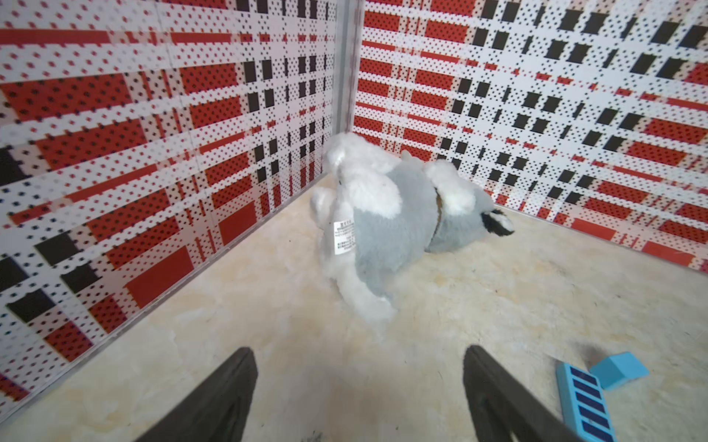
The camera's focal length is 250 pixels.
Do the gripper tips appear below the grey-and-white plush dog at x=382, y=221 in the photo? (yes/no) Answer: Yes.
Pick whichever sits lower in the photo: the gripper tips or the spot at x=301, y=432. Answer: In the photo, the spot at x=301, y=432 appears lower than the gripper tips.
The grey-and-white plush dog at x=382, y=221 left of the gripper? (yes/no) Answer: no
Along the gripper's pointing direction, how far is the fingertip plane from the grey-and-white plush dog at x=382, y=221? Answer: 5.4 inches more.
